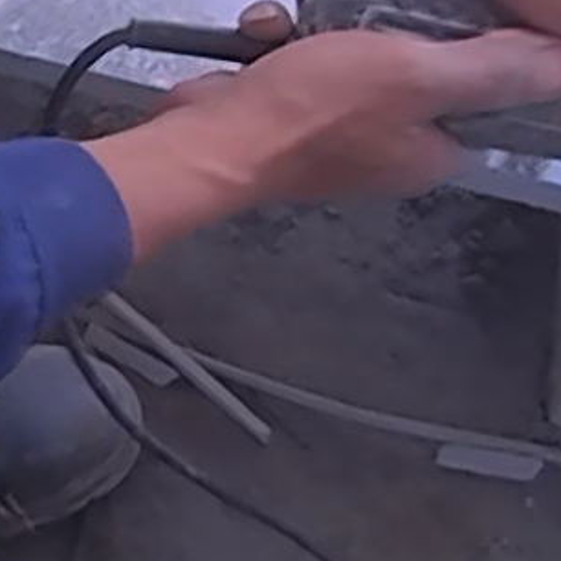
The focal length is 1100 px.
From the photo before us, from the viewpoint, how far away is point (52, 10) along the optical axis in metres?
0.58

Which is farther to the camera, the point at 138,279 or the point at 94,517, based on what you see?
the point at 138,279

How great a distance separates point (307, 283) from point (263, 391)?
0.10 meters

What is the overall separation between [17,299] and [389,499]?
38.4cm

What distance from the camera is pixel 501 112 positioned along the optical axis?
1.424 feet

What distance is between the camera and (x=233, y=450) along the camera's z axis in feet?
2.22

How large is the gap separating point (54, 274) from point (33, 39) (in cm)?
26.8

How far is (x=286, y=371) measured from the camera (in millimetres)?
714

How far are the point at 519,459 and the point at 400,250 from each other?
0.18 m

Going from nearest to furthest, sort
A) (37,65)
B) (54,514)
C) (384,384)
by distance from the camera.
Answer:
(37,65), (54,514), (384,384)

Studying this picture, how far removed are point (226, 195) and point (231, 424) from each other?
1.060 ft

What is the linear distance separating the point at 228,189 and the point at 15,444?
0.892 feet

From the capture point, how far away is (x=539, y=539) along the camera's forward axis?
2.135 ft

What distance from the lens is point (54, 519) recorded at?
632 millimetres

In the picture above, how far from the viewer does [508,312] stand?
2.515ft

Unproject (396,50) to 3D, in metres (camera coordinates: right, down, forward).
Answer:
(0.039, -0.080, 0.402)

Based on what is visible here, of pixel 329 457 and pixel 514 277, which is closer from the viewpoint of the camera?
pixel 329 457

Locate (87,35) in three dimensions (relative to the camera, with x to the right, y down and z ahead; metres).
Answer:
(-0.102, -0.128, 0.580)

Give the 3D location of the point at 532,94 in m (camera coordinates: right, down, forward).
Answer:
(0.089, -0.066, 0.420)

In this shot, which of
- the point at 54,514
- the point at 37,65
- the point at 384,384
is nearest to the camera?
the point at 37,65

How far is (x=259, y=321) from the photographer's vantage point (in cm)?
74.1

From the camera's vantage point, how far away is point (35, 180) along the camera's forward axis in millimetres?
343

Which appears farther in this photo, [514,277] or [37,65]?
[514,277]
